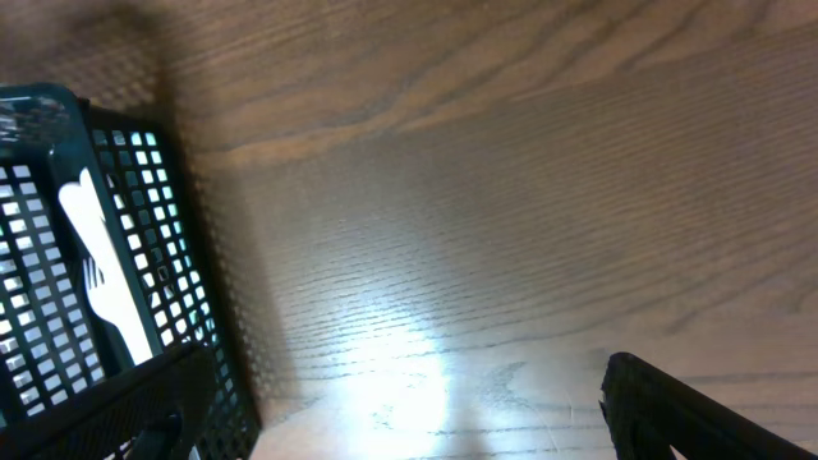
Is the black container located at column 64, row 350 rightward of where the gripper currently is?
no
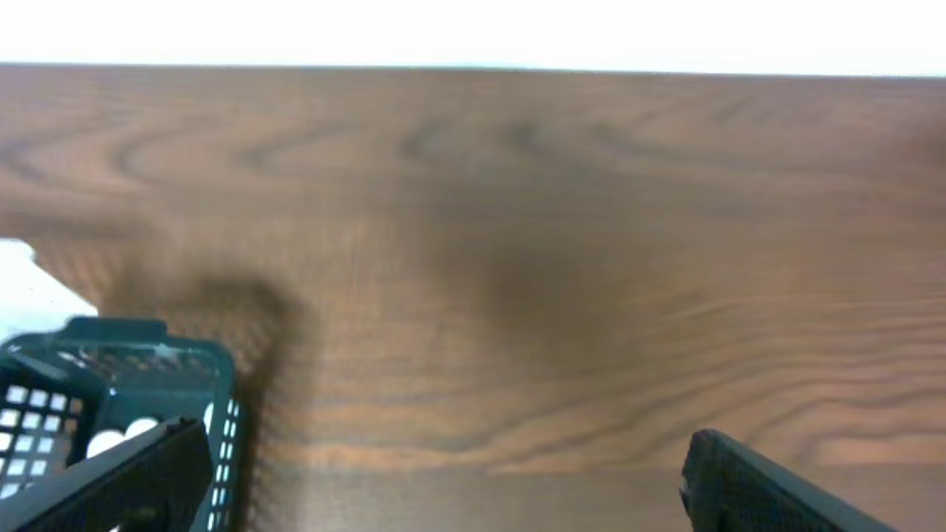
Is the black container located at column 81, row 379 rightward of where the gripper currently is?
no
